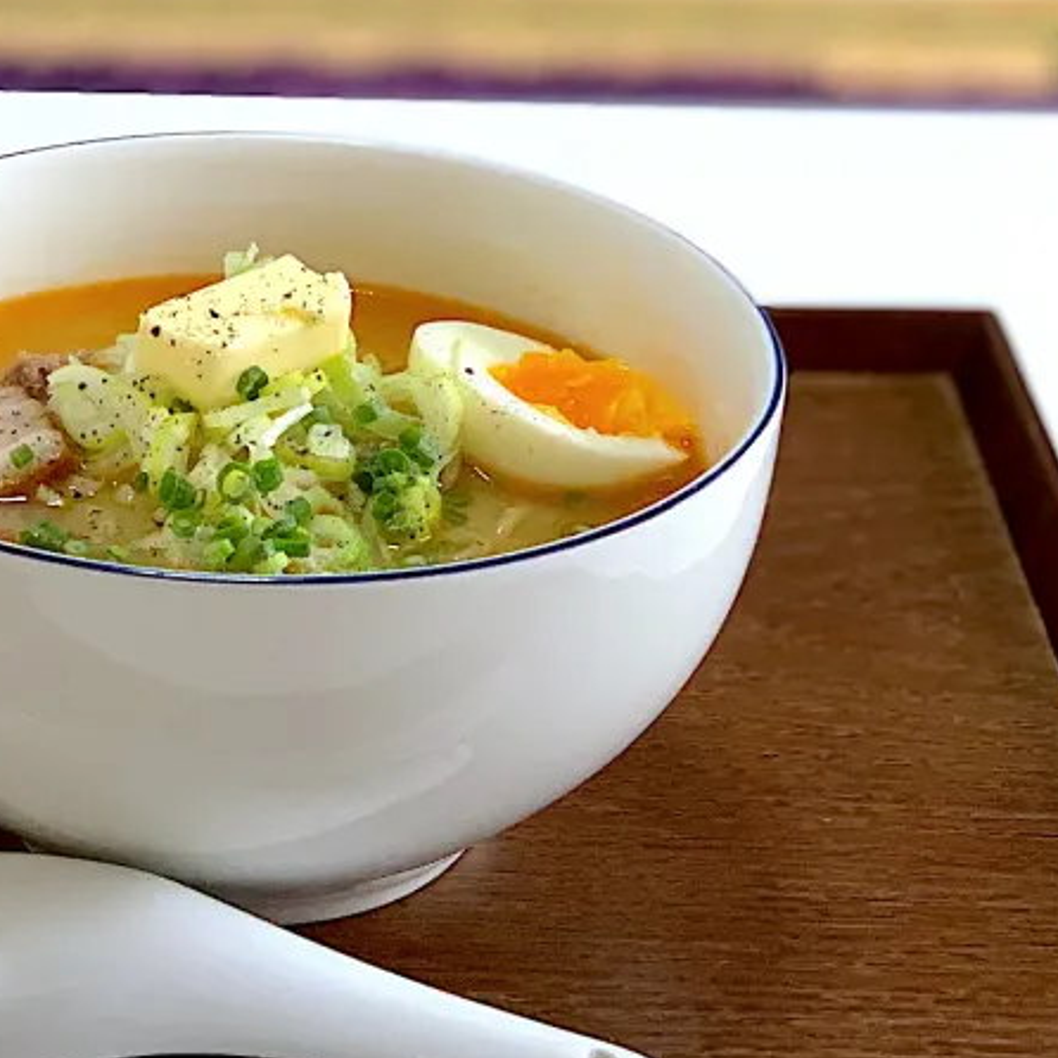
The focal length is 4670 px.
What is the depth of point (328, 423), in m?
0.705
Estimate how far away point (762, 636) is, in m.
0.778
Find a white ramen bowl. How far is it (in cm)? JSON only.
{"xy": [233, 663], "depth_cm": 63.3}
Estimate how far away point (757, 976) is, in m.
0.686
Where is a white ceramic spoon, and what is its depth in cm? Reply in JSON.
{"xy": [79, 990], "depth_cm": 64.9}
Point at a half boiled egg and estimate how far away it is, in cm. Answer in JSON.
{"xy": [553, 409], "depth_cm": 72.4}
